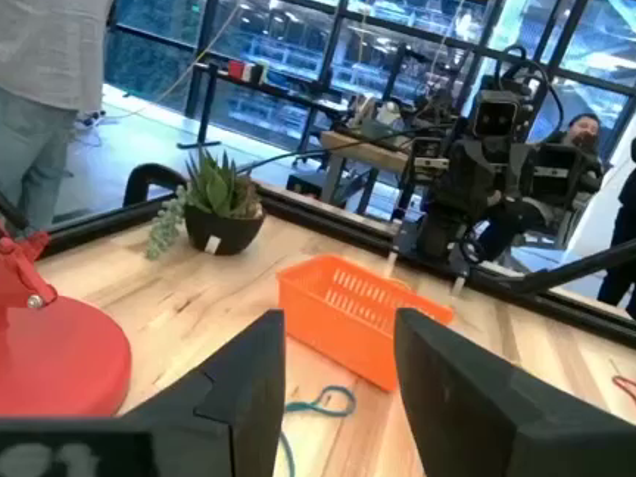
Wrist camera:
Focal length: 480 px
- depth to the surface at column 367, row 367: 42.5 centimeters.
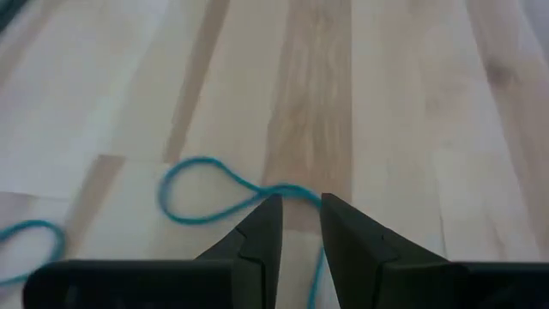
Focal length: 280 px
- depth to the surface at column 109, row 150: 14.8 centimeters.
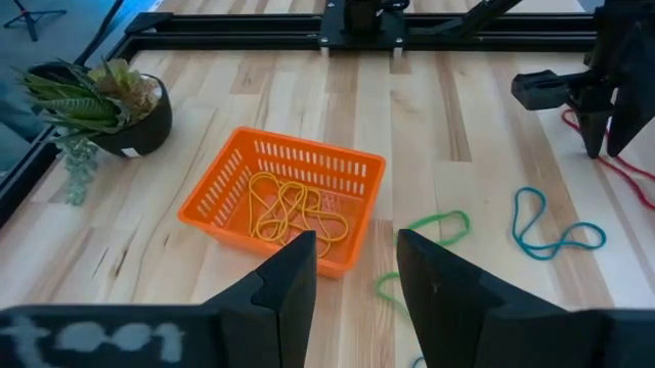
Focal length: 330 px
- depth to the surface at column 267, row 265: 7.9 centimeters.
